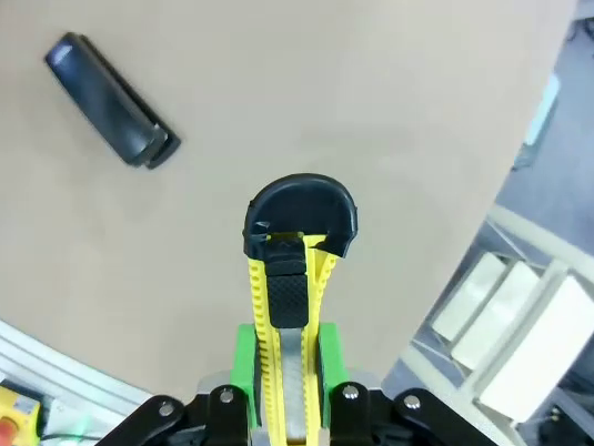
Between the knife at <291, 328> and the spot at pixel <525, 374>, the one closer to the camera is the knife at <291, 328>.
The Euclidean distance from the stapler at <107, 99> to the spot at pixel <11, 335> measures 404 mm.
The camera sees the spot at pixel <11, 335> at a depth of 432 mm.
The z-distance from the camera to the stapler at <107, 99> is 231 mm.
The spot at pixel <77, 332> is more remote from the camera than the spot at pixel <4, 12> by 78 mm.
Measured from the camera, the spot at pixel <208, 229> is 308 mm away.
